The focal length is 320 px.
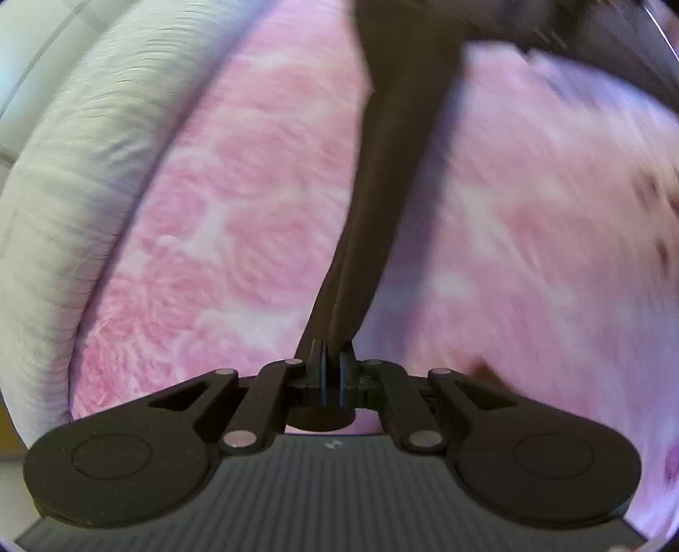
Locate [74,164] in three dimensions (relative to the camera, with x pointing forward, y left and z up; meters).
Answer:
(0.301, 0.354, 0.152)

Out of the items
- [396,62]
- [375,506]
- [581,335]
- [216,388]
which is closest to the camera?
[375,506]

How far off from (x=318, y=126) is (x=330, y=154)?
46 mm

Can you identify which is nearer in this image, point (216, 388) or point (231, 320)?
point (216, 388)

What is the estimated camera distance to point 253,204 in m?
0.317

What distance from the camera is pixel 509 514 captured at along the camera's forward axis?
36mm

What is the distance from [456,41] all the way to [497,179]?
0.201 metres

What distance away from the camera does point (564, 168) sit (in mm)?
216

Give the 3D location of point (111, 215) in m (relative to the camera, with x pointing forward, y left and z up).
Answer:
(0.344, 0.302, 0.083)

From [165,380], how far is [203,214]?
0.629 ft

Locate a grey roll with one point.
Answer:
(63, 203)

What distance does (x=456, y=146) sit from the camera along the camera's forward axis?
267 millimetres

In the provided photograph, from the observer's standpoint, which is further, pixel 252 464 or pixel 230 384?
pixel 230 384

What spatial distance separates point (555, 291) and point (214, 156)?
1.284 feet

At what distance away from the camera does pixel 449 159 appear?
26.7 cm

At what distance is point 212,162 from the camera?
1.159 ft

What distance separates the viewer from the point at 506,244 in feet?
0.757

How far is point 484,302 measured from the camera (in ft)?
0.743
